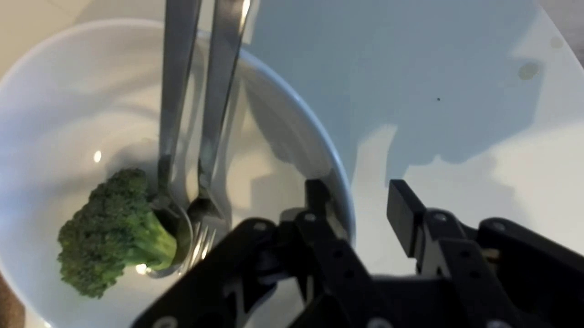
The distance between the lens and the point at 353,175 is 19.6 cm.
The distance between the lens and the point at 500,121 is 17.8 cm.
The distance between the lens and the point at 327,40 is 17.5 cm.
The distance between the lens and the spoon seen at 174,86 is 13.2 cm.
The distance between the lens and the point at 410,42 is 17.1 cm.
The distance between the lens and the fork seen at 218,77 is 13.6 cm.
